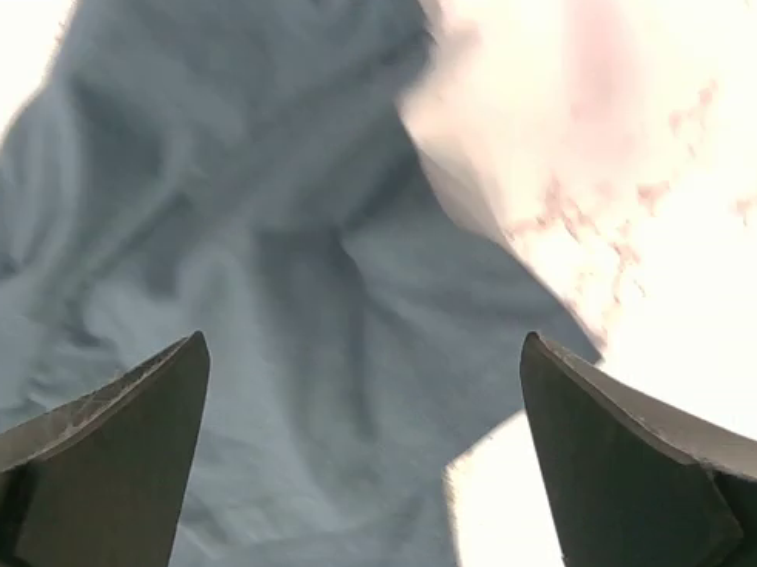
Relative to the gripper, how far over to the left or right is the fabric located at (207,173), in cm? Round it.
left by 6

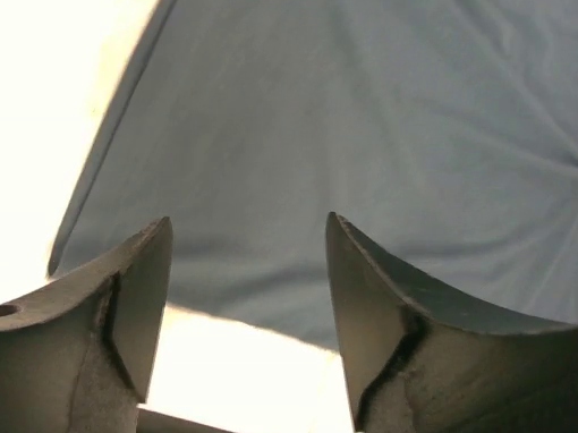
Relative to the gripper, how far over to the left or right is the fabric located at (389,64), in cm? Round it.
right by 10

